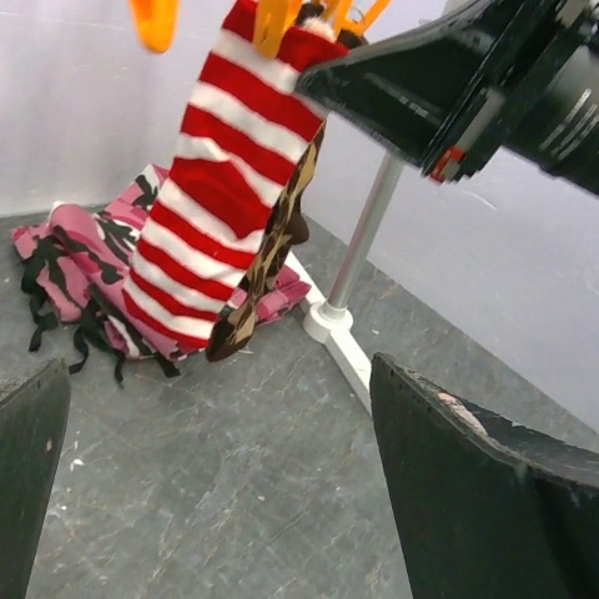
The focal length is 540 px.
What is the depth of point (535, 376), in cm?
75.5
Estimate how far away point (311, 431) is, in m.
0.547
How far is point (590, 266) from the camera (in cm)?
68.4
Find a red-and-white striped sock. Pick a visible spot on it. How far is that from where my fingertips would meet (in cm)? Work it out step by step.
Where the fingertips would meet: pixel (218, 369), depth: about 14.9 cm
Red-and-white striped sock: pixel (251, 124), depth: about 31.3 cm
Forward = object depth - fingertip depth = 31.3 - 14.9 = 16.4 cm
Right of the fingertips: about 1.7 cm
Down from the fingertips: about -12.1 cm
Distance = sqrt(forward^2 + right^2 + down^2) = sqrt(16.4^2 + 1.7^2 + (-12.1)^2) = 20.5 cm
